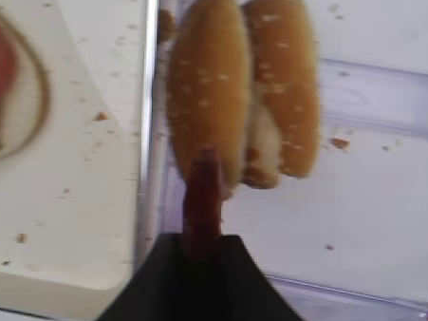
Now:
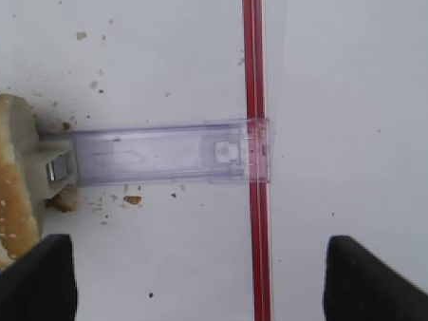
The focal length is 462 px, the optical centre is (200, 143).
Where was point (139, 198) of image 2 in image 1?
[347, 143]
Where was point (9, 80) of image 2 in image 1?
out of view
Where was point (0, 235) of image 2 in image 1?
[284, 143]
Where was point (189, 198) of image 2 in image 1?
[400, 154]
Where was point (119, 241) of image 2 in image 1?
[310, 186]
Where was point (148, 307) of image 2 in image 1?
[322, 261]
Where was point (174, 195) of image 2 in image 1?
[385, 147]
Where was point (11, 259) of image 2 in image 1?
[282, 173]
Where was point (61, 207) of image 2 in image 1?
hidden
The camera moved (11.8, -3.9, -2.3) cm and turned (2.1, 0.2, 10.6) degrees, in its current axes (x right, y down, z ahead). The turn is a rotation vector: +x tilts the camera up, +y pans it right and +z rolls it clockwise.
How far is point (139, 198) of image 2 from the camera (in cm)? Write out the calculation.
In image 1: (347, 143)
Lens distortion: small
Without the rotation = (347, 143) rotated by (-2.1, -0.2, -10.6) degrees = (344, 133)
Parallax in x = 344 - 139 = 205 px
Pixels from centre = 344 - 200 = 144 px
Depth = (focal length * move right - pixels from centre * move ahead) / parallax = (462 * 11.8 - 144 * (-2.3)) / 205 = (5451.6 - (-331.2)) / 205 = 5782.8 / 205 = 28.2 cm
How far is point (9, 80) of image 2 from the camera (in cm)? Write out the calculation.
In image 1: out of view, so can't triangulate
Estimated depth ≈ 27.1 cm
